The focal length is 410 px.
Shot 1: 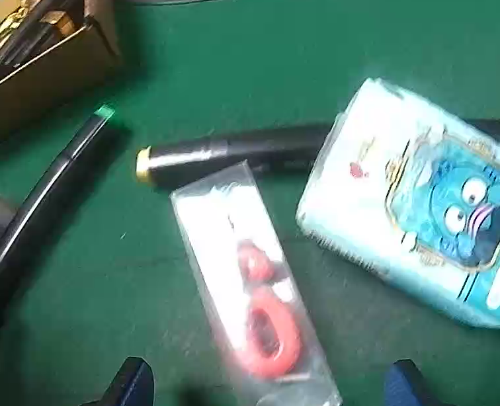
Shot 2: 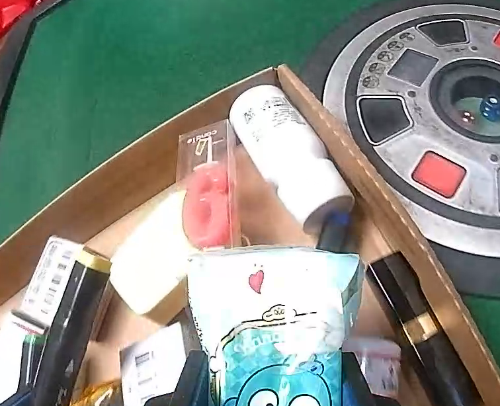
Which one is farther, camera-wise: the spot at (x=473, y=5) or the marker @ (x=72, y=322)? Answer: spot at (x=473, y=5)
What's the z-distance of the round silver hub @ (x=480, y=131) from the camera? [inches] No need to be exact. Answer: 8
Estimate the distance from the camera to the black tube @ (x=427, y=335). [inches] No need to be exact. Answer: 6
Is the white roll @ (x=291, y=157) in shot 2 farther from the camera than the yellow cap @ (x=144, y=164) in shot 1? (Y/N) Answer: Y
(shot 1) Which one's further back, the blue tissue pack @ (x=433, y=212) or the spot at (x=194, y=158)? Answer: spot at (x=194, y=158)
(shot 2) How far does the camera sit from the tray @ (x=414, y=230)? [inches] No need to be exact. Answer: 6
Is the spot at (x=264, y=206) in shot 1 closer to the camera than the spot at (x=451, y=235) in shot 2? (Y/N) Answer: Y
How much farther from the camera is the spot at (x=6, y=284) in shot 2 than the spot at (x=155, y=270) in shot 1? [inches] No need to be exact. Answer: 4
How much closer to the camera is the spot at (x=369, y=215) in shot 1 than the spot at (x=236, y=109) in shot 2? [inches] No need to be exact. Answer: 4
